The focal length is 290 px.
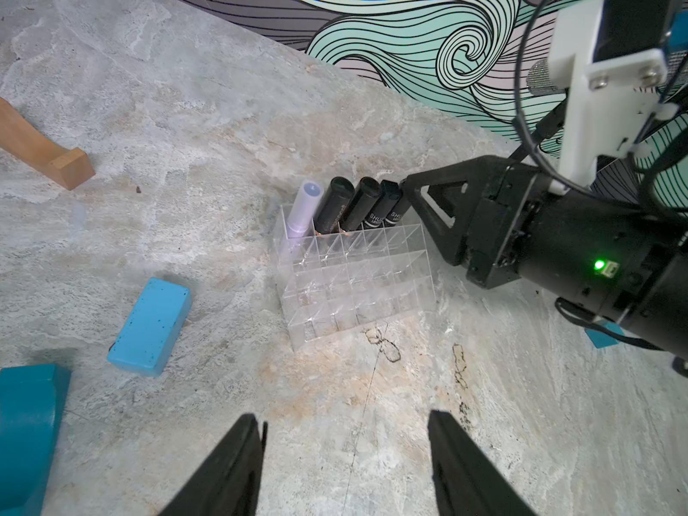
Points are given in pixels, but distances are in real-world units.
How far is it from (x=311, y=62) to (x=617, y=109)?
42.5cm

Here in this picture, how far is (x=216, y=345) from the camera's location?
23.2 cm

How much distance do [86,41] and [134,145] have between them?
142 millimetres

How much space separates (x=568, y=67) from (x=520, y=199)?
84 mm

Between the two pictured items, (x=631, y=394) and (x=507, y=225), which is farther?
(x=631, y=394)

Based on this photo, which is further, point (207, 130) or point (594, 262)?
point (207, 130)

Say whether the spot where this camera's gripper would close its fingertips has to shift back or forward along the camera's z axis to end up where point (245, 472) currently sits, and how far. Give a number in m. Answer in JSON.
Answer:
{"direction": "back", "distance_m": 0.017}

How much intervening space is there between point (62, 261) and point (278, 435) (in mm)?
204

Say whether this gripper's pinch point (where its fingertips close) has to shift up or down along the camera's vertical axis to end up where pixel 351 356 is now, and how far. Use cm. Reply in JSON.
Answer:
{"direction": "down", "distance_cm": 3.5}

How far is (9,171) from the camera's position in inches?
9.12

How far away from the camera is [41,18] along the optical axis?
1.012 ft

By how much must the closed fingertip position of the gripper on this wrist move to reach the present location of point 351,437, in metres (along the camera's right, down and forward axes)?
(0.006, 0.088, 0.145)

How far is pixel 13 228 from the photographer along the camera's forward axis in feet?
0.708

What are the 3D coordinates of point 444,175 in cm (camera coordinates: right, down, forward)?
(7.3, -5.6, 21.0)

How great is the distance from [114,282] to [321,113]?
322 mm

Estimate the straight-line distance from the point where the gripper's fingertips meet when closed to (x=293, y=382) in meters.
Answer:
0.160

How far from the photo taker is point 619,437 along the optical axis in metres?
0.359

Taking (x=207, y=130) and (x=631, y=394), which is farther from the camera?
(x=631, y=394)

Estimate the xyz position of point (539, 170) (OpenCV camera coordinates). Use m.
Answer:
(0.106, -0.045, 0.157)

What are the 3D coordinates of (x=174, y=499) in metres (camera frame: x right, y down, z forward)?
(-0.036, 0.048, 0.061)

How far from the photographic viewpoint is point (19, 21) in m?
0.297

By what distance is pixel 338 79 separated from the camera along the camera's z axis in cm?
47.5

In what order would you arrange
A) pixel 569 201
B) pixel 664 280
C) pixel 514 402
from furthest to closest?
pixel 514 402 > pixel 569 201 > pixel 664 280

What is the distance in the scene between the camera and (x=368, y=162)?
411 mm

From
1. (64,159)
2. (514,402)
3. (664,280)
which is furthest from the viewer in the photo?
(514,402)

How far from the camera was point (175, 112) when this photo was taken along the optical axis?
0.320 metres

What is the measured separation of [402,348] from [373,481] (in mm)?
111
